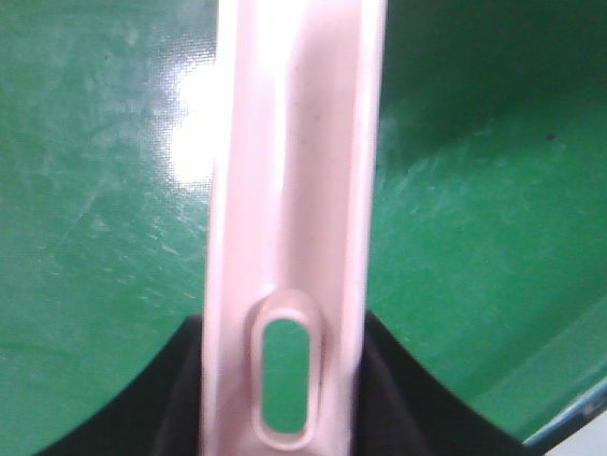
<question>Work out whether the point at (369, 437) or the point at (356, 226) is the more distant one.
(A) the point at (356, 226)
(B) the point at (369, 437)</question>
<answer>A</answer>
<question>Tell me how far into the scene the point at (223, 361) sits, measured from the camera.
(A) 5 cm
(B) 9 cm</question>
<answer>B</answer>
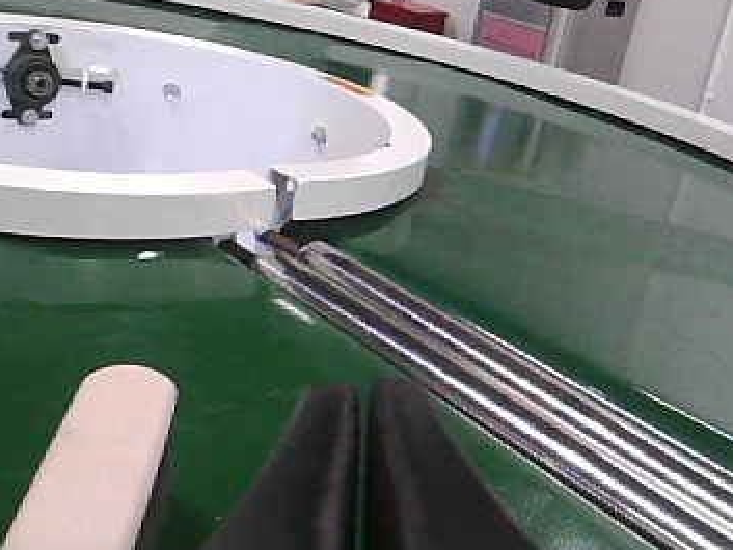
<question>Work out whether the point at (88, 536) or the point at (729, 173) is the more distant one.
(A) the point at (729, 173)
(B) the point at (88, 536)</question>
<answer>A</answer>
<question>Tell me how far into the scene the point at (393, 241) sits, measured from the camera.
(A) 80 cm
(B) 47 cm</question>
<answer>A</answer>
